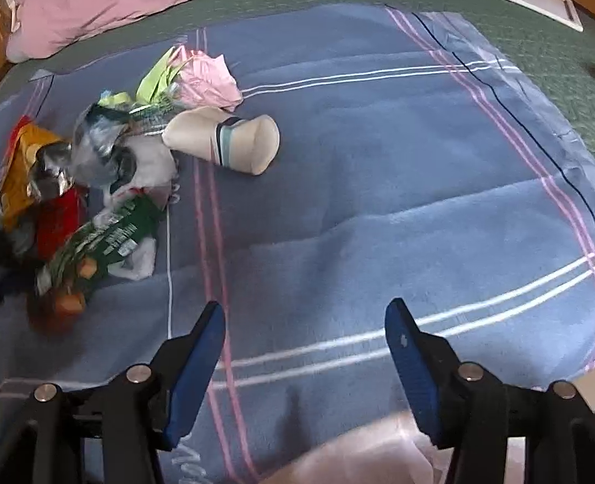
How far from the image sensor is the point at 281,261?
25.2cm

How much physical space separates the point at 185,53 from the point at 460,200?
0.346 meters

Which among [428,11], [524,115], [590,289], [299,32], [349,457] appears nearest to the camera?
[349,457]

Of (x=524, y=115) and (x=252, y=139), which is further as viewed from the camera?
(x=524, y=115)

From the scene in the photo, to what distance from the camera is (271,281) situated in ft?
0.803

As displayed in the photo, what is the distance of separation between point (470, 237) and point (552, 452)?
231mm

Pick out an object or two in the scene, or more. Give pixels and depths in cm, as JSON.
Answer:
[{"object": "paper cup", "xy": [228, 139], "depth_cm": 26.8}, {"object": "blue blanket", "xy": [393, 172], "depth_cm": 29.2}]

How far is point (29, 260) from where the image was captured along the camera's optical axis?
0.259 meters

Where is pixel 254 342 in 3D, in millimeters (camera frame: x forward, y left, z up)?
(220, 29, -67)

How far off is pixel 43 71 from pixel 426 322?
30.59 inches

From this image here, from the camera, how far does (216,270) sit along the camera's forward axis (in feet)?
0.832

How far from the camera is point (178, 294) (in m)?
0.244

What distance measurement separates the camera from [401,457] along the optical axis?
0.160 m

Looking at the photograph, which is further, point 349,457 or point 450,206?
point 450,206

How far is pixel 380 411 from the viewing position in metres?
0.193

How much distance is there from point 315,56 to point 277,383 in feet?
1.321

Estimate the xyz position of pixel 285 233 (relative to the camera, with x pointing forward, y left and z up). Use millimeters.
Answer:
(267, 9, 7)

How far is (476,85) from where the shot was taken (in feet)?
1.182
